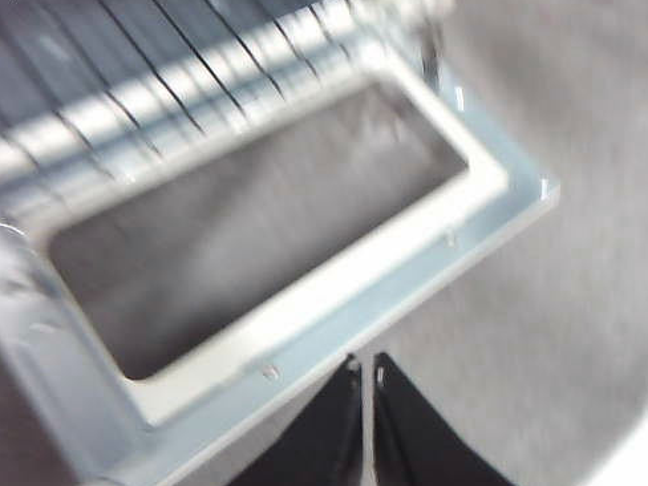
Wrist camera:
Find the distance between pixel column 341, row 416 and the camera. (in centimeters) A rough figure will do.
9 centimeters.

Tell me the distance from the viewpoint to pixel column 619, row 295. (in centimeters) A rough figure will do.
38 centimeters.

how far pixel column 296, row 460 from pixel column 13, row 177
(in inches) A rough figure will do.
11 inches.

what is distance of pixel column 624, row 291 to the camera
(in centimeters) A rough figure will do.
38 centimeters.

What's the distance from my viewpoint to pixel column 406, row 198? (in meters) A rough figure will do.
0.39 meters.

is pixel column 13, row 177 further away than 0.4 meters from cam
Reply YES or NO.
NO.

